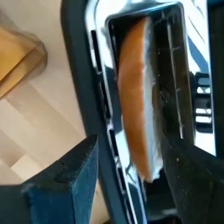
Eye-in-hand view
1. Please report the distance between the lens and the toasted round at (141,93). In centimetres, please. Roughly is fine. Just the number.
9
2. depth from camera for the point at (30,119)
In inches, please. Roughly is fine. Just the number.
12
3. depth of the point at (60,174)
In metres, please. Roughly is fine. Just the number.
0.06
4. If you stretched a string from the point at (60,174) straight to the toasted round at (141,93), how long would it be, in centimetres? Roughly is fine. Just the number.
5
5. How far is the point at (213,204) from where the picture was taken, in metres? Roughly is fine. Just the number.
0.06
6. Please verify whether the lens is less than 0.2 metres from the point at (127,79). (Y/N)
Y
